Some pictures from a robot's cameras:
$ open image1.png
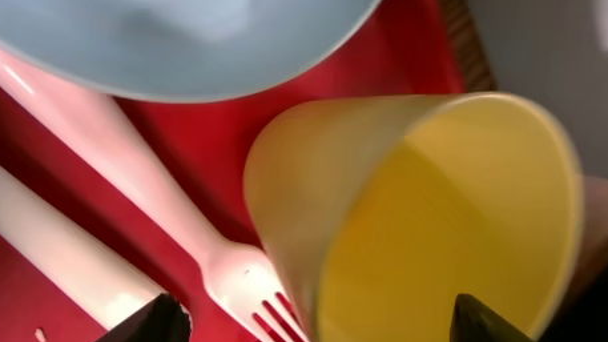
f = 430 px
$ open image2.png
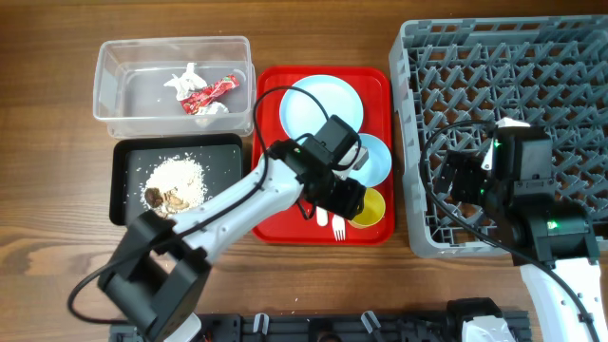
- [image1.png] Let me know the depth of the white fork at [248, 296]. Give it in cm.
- 17.4 cm.
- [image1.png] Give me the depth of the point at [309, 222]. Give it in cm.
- 9.9 cm.
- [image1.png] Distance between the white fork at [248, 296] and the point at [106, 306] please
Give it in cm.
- 5.1 cm.
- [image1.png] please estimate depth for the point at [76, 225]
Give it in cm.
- 14.1 cm.
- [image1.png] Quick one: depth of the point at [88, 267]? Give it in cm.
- 14.3 cm.
